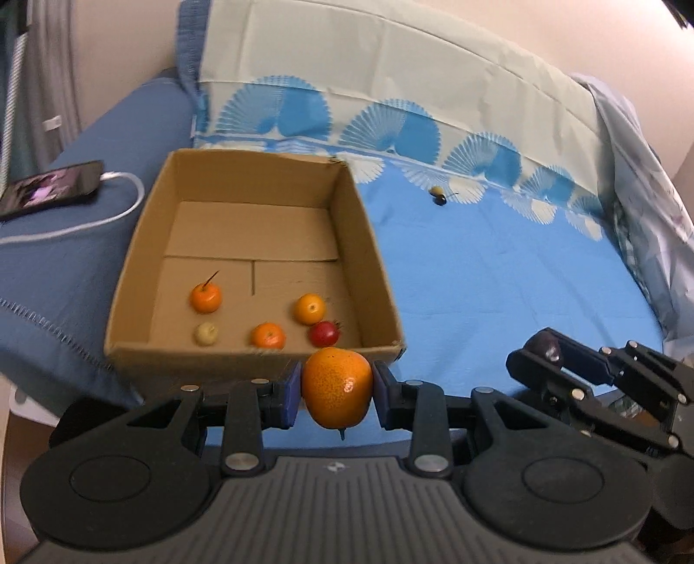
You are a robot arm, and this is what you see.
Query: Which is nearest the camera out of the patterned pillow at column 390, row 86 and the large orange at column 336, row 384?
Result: The large orange.
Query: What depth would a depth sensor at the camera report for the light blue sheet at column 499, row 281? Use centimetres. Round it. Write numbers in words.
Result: Fifty-nine centimetres.
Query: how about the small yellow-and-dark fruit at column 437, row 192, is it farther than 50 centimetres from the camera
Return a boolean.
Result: True
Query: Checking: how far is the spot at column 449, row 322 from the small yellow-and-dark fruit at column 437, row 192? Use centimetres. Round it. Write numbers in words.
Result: Thirty-six centimetres.
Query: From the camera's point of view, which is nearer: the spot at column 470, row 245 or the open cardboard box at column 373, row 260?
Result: The open cardboard box at column 373, row 260.
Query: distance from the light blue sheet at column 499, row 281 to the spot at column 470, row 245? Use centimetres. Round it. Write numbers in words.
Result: Ten centimetres.
